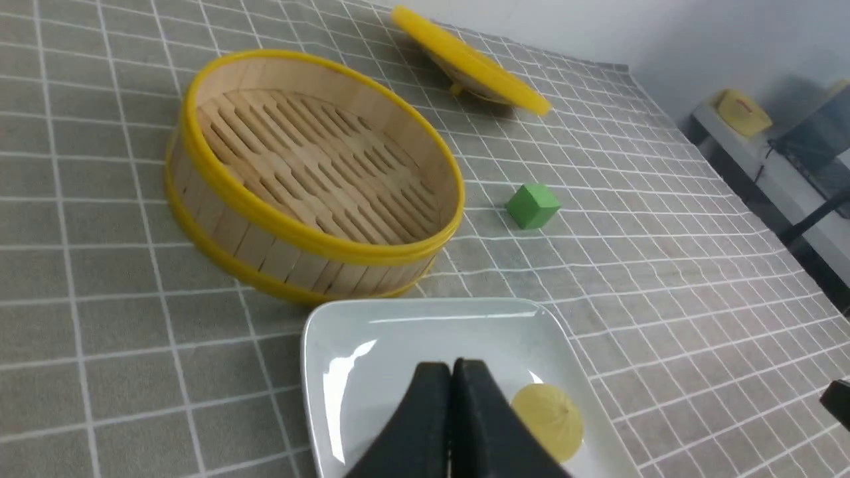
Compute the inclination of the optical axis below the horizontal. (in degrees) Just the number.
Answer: 38
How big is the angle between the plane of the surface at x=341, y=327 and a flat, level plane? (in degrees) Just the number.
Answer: 31
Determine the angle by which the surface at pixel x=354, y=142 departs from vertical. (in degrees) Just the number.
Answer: 89
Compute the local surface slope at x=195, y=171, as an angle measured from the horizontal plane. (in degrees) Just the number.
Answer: 90
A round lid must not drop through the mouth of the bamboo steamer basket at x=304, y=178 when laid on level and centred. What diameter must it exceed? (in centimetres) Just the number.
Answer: 20.8
